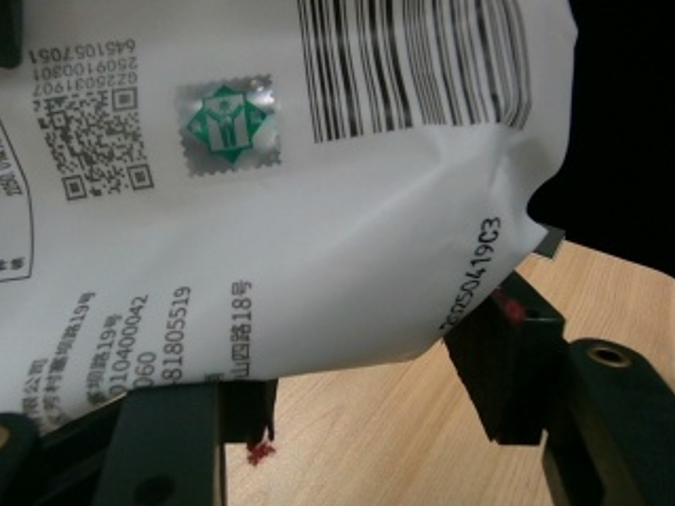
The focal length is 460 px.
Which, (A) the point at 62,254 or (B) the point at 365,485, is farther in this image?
(B) the point at 365,485

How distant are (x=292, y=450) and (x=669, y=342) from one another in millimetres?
214

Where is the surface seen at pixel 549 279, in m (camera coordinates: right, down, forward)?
(0.136, 0.017, 0.298)

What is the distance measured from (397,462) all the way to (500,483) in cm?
4.0

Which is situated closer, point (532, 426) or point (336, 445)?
point (532, 426)

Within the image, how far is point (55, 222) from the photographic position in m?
0.061

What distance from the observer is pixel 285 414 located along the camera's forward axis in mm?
199

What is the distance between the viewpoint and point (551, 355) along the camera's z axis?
0.071 metres

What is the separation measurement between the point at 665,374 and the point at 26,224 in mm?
280

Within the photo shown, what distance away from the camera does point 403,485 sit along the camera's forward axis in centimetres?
17.6

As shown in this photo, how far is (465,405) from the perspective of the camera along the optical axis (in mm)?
210

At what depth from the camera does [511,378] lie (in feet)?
0.235

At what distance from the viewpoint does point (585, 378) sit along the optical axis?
0.064 m

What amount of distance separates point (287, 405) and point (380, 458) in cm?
4.6

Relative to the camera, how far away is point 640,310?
27.7cm

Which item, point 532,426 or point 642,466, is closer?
point 642,466

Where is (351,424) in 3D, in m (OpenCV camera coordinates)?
(0.006, 0.074, 0.197)

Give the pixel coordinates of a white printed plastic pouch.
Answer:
(222, 211)
